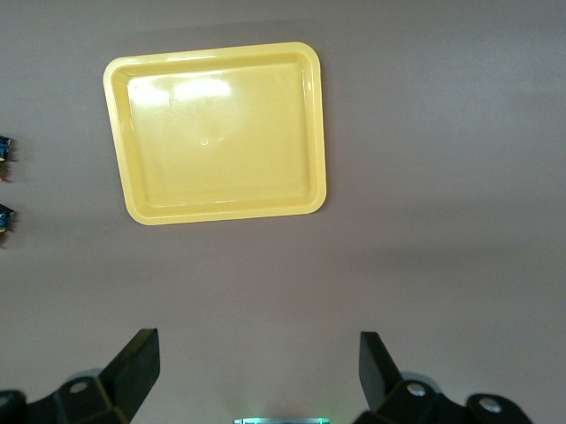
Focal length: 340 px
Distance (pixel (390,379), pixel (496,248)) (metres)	0.601
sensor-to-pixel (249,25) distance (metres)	0.532
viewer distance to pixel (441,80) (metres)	0.545
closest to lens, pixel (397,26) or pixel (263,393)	pixel (397,26)
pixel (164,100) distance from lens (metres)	0.558
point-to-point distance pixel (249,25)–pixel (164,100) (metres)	0.181
